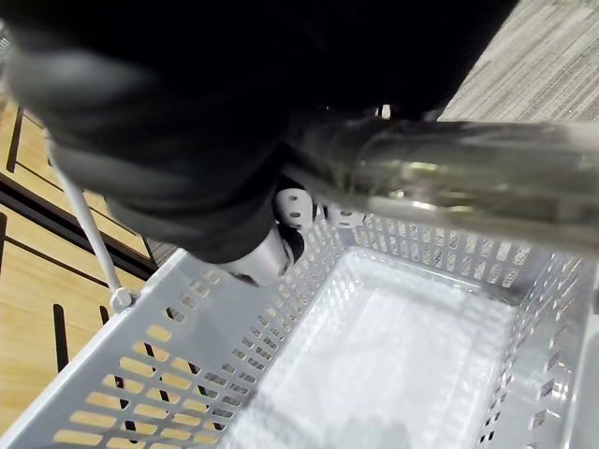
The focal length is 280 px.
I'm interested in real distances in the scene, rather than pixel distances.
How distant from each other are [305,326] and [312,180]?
30.4 centimetres

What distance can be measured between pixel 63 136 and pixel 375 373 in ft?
1.065

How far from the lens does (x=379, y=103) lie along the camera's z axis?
2.68 inches

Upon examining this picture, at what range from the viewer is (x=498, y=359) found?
0.880 feet

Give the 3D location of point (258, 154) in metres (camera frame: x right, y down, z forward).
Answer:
(-0.007, -0.018, 0.063)

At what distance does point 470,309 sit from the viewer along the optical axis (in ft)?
0.984

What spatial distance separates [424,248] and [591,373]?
21.3cm

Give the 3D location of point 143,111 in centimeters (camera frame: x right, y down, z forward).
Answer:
(-2.4, -2.0, 4.7)

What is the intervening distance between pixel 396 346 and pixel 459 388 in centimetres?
6.5

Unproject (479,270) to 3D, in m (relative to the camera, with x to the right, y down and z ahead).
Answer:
(0.194, 0.036, 0.292)

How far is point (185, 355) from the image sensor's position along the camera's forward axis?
8.99 inches

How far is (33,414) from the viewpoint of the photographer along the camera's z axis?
154mm

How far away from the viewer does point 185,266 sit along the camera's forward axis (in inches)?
8.10

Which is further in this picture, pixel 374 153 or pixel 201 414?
pixel 201 414

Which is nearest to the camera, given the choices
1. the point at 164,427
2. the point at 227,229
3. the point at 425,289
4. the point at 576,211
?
the point at 576,211

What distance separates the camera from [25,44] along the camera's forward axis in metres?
0.041

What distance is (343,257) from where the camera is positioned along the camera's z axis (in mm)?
382

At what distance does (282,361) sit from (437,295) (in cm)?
19.4

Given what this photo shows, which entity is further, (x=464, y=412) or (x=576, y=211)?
(x=464, y=412)

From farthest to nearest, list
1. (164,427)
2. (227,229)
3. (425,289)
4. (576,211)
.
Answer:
(425,289), (164,427), (227,229), (576,211)

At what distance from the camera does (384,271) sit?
0.355 metres
